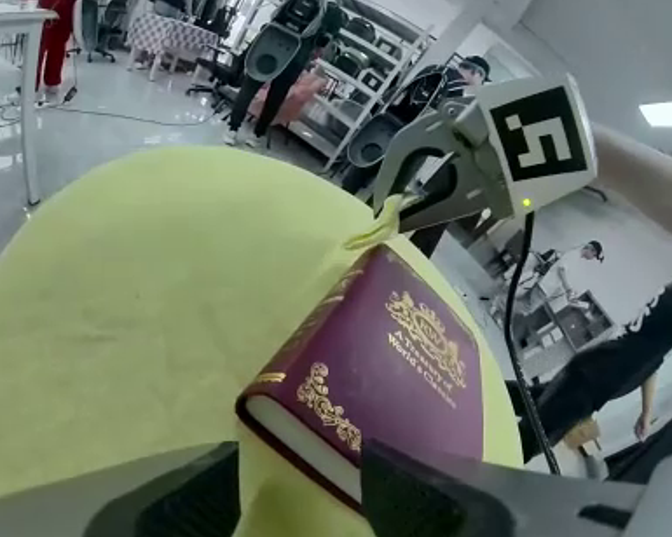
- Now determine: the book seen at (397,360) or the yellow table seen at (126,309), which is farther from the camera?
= book
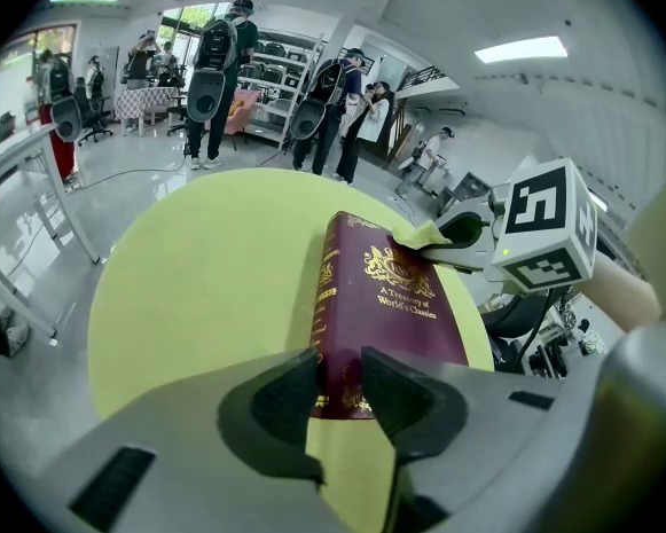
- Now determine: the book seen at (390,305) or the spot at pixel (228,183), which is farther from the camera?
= spot at pixel (228,183)
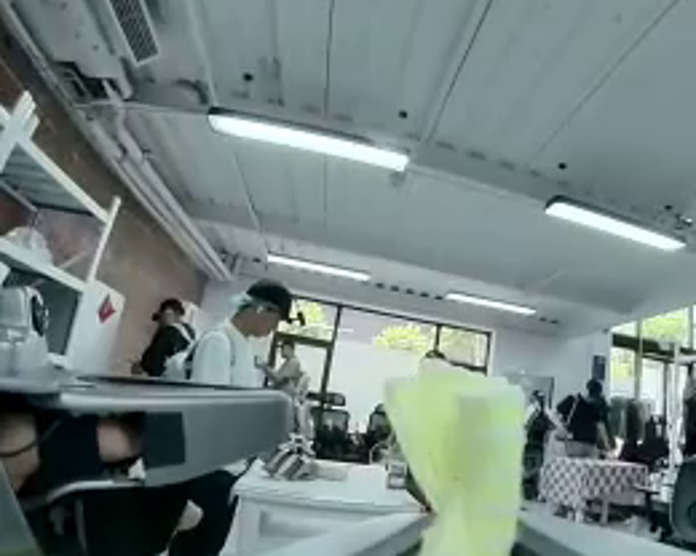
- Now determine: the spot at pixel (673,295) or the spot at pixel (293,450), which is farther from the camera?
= spot at pixel (673,295)
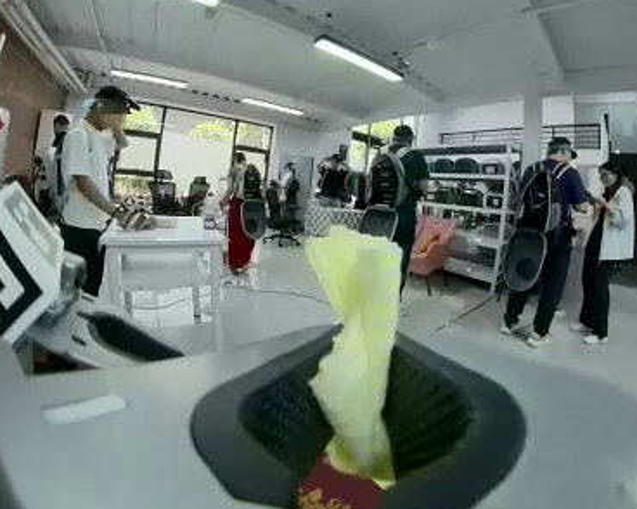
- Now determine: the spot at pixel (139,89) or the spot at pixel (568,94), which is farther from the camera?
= spot at pixel (139,89)
